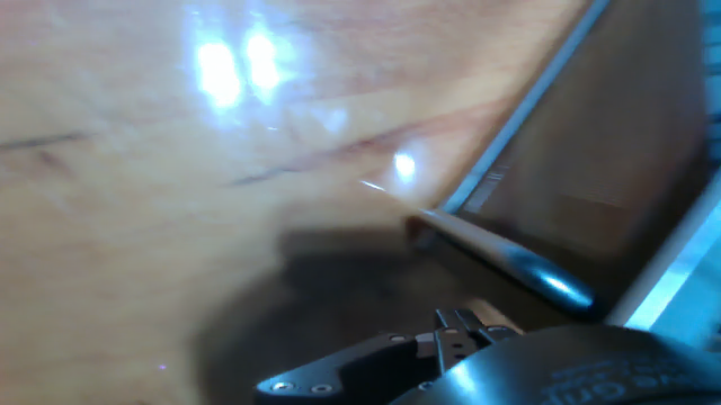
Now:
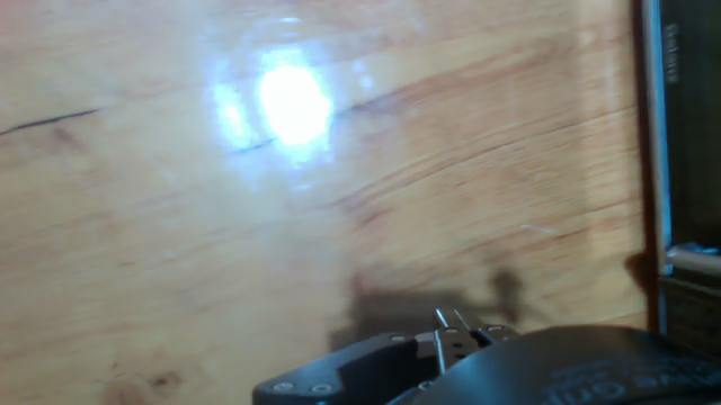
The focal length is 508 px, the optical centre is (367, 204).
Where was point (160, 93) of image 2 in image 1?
[157, 117]
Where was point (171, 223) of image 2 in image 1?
[164, 254]
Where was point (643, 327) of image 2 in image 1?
hidden
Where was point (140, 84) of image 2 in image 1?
[135, 106]
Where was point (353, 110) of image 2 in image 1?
[360, 145]
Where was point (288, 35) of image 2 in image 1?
[298, 62]
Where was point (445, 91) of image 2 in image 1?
[455, 131]
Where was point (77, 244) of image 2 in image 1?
[61, 273]
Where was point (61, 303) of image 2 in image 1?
[42, 333]
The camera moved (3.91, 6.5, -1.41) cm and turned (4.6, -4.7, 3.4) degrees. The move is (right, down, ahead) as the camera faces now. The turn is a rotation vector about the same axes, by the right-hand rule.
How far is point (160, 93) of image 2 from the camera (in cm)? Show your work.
Same point in image 1: (157, 117)
Lens distortion: small
Corrected for the turn = (157, 117) rotated by (-4.6, 4.7, -3.4) degrees = (203, 171)
Disparity in y = 171 - 93 = 78 px
Pixels from centre = 171 - 204 = -33 px
Depth = (focal length * move down - pixels from centre * move ahead) / disparity = (508 * 6.5 - (-33) * (-1.41)) / 78 = (3302 - 46.53) / 78 = 3255.47 / 78 = 41.7 cm
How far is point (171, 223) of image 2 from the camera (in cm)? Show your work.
Same point in image 1: (164, 254)
Lens distortion: small
Corrected for the turn = (164, 254) rotated by (-4.6, 4.7, -3.4) degrees = (213, 304)
Disparity in y = 304 - 223 = 81 px
Pixels from centre = 304 - 204 = 100 px
Depth = (focal length * move down - pixels from centre * move ahead) / disparity = (508 * 6.5 - 100 * (-1.41)) / 81 = (3302 - (-141)) / 81 = 3443 / 81 = 42.5 cm
